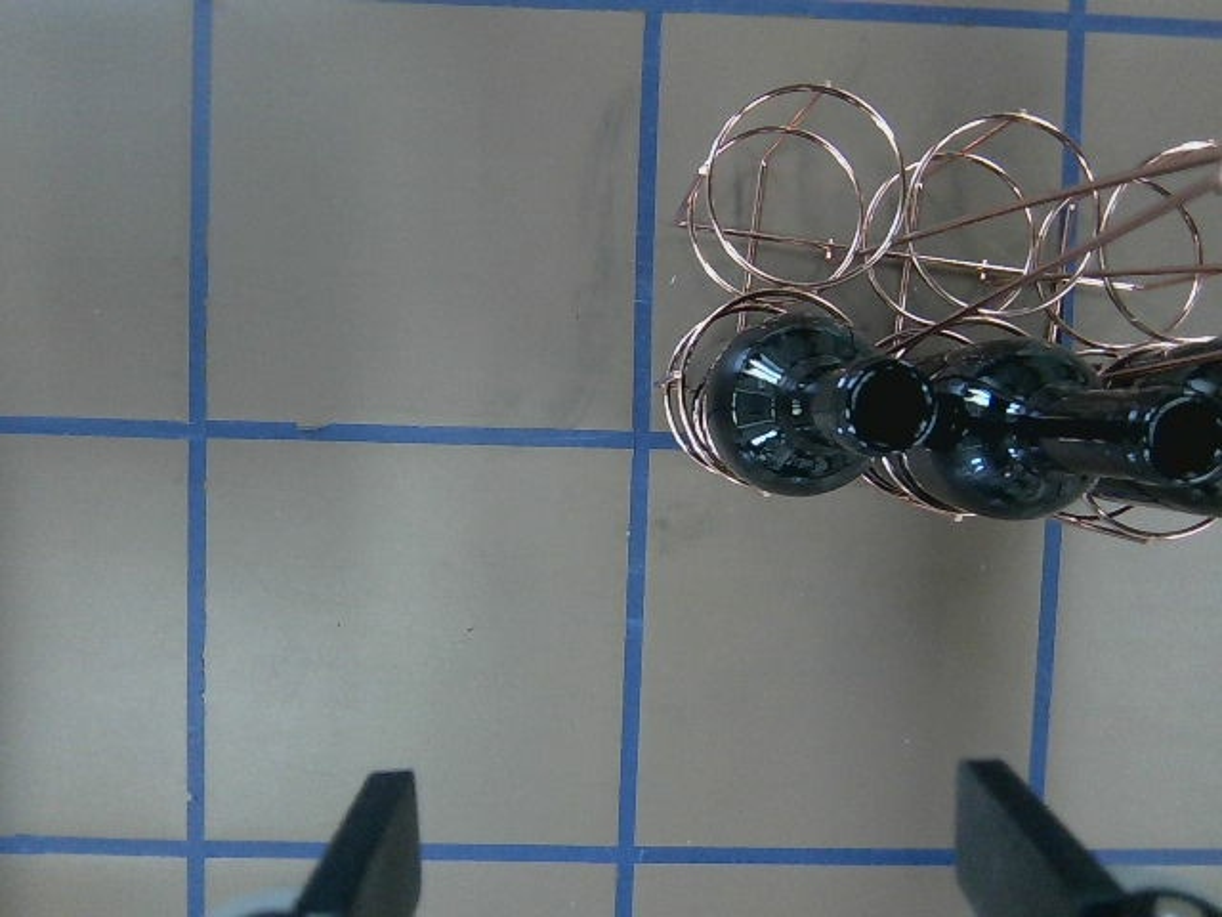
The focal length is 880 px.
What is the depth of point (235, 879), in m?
0.501
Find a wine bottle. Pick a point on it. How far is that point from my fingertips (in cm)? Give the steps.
Where the fingertips would meet: pixel (682, 784), depth ≈ 16.0 cm
Wine bottle: pixel (778, 371), depth ≈ 32.7 cm
Forward = object depth - fingertip depth = 32.7 - 16.0 = 16.7 cm
Right of the fingertips ≈ 4.7 cm
Down from the fingertips ≈ -9.0 cm
Distance = √(forward² + right² + down²) = √(16.7² + 4.7² + (-9.0)²) = 19.5 cm
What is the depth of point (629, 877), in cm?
50.7
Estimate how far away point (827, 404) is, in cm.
26.4
